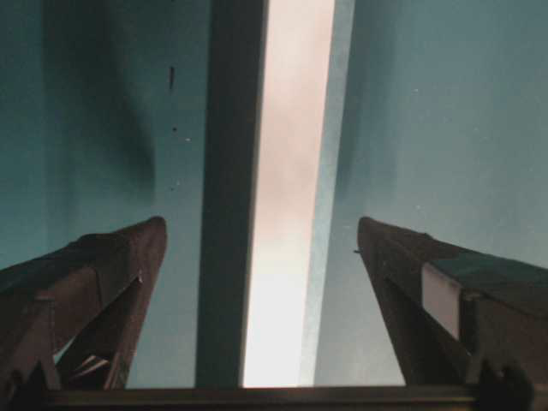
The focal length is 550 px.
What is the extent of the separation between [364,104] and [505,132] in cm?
4.9

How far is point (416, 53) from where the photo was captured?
0.177 meters

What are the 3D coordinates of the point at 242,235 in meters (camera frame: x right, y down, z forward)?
(-0.007, 0.012, 0.190)

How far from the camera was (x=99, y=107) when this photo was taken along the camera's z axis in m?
0.177

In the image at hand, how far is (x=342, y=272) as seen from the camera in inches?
7.65

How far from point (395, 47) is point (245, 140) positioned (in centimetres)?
5.7

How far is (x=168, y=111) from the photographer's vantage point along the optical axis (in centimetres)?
17.9

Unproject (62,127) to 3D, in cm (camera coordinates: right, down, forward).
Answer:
(-6.6, -2.4, 17.8)

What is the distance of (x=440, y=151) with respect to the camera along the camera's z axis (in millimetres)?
185

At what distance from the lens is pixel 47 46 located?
0.171 m

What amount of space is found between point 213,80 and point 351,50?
0.150 feet

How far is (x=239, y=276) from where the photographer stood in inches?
7.64

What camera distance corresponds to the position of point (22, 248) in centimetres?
18.6

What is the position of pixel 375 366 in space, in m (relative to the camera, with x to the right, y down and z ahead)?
(0.042, 0.061, 0.203)

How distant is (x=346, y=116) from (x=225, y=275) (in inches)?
2.72

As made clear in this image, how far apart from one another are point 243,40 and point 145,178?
56mm

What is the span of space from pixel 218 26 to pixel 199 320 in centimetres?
10.2

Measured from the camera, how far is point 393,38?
0.575 feet
